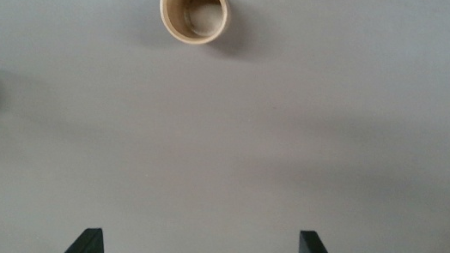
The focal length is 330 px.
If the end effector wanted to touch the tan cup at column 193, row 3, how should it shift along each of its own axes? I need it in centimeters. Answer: 3.6 to the left, 19.0 up, 35.8 forward
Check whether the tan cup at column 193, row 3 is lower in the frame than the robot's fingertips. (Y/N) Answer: N.
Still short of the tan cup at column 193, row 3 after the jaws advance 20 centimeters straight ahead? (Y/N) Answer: Y.
